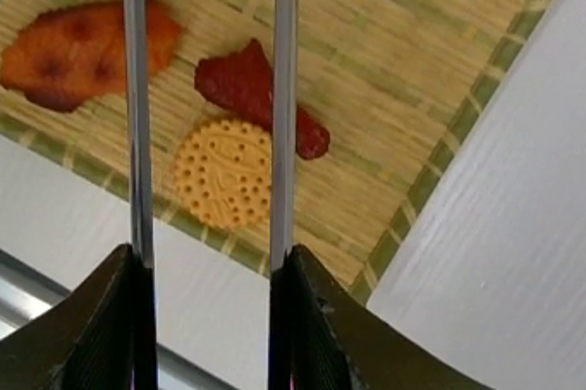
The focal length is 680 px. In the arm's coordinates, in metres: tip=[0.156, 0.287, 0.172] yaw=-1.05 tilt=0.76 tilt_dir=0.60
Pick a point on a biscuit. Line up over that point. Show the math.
Biscuit: pixel (222, 162)
Going straight down, the gripper lands at: (237, 173)
Gap right in the image: about -0.007 m
Gap up in the image: about 0.004 m
Image right, in the arm's axes = (cos(yaw), sin(yaw)) = (cos(-1.05), sin(-1.05)) = (0.498, -0.867)
Image up, in the arm's axes = (-sin(yaw), cos(yaw)) = (0.867, 0.498)
Move = gap right * image right + gap up * image up = -0.007 * (0.498, -0.867) + 0.004 * (0.867, 0.498) = (0.000, 0.008) m
Goal = tip + move = (0.156, 0.287) + (0.000, 0.008) = (0.156, 0.295) m
Distance to move = sqrt(0.000^2 + 0.008^2) = 0.008 m
Lined up before moving (within 0.02 m)? 0.008 < 0.02, so yes
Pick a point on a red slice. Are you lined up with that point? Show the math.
Red slice: pixel (234, 81)
Going straight down, the gripper lands at: (237, 173)
Gap right in the image: about -0.001 m
Gap up in the image: about 0.038 m
Image right, in the arm's axes = (cos(yaw), sin(yaw)) = (cos(-1.05), sin(-1.05)) = (0.498, -0.867)
Image up, in the arm's axes = (-sin(yaw), cos(yaw)) = (0.867, 0.498)
Move = gap right * image right + gap up * image up = -0.001 * (0.498, -0.867) + 0.038 * (0.867, 0.498) = (0.032, 0.020) m
Goal = tip + move = (0.156, 0.287) + (0.032, 0.020) = (0.188, 0.307) m
Distance to move = sqrt(0.032^2 + 0.020^2) = 0.038 m
Lined up (within 0.02 m)? 0.038 >= 0.02, so no
